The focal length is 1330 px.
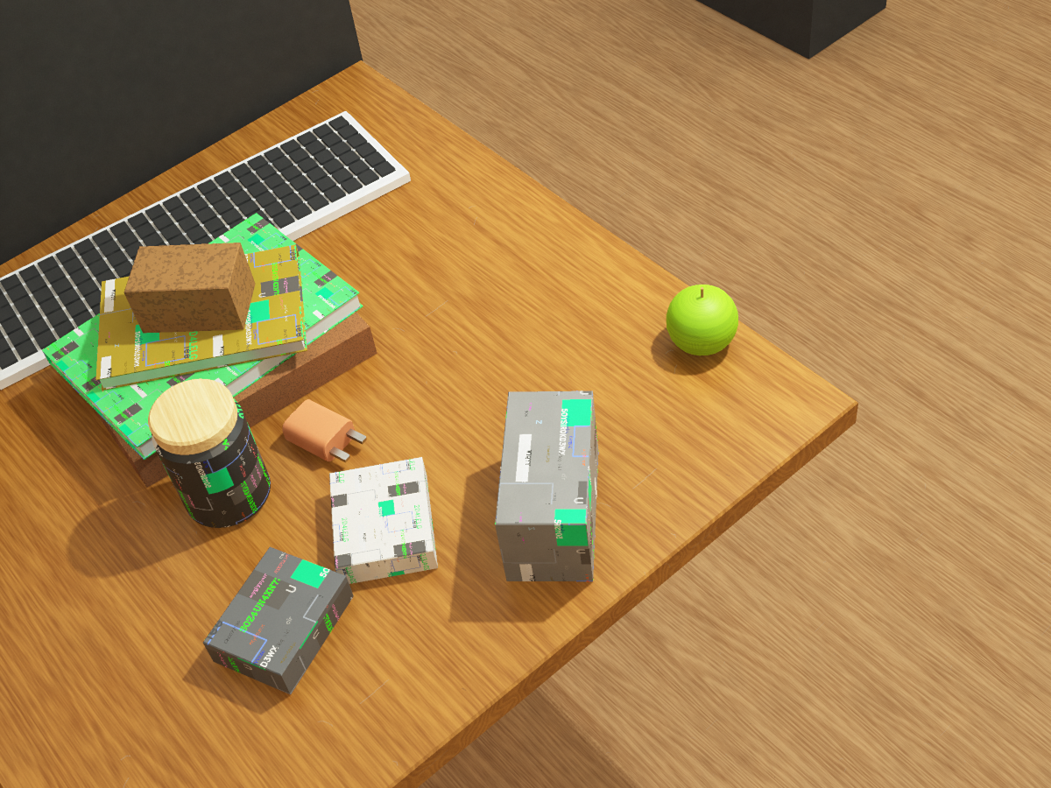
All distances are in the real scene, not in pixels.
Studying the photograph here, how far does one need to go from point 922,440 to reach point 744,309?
342mm

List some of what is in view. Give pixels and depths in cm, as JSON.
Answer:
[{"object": "box", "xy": [548, 487], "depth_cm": 97.4}]

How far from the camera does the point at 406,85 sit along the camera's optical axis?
2.445 m

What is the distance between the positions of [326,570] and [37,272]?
1.591 ft

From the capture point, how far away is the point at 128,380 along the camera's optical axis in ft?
3.647

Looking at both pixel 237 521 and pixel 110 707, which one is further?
pixel 237 521

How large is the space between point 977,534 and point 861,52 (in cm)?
103.3

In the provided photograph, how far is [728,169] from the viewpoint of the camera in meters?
2.206

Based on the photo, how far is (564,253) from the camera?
124.2cm

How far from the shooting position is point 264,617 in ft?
3.220

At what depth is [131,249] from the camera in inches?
50.43

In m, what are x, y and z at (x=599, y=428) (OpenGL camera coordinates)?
(0.061, -0.029, -1.103)

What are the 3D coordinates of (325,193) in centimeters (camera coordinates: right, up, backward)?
(-19.6, 19.6, -130.6)

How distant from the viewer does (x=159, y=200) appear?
1329 mm

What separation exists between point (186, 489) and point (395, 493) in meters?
0.162

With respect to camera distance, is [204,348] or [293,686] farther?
[204,348]

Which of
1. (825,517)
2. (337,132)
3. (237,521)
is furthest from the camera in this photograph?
(825,517)

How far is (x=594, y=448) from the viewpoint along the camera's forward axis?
1.037 meters
